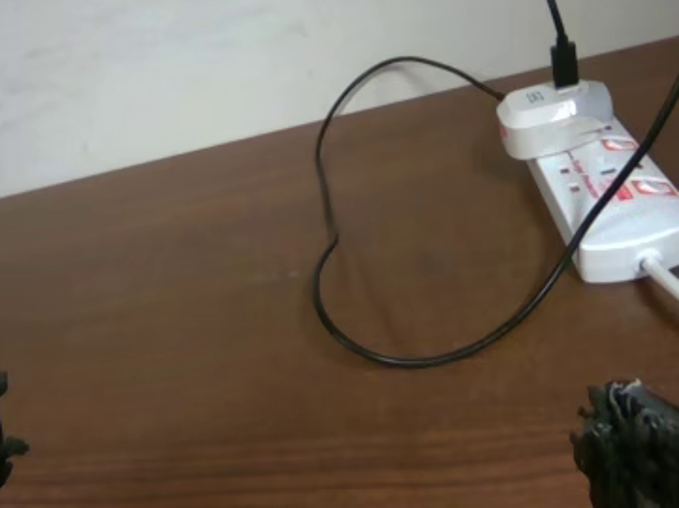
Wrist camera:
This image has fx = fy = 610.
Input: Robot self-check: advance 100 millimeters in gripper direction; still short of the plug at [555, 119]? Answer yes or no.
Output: Yes
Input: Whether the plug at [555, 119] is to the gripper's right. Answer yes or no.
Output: Yes
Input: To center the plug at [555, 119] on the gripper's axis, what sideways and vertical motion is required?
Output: 161 millimeters right and 46 millimeters down
